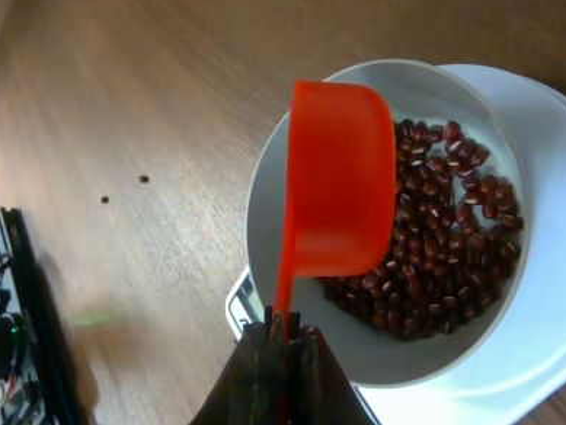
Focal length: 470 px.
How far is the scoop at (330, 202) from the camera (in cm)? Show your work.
True span ~ 2.6 cm
Edge pixels: (286, 199), (393, 208)
Span in the image = sqrt((393 - 286)**2 + (208 - 199)**2) = 107 px
Distance = focal length * true span / span in the image = 470 * 2.6 / 107 = 11.4 cm
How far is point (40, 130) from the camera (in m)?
0.620
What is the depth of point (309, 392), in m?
0.067
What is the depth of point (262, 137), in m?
0.343
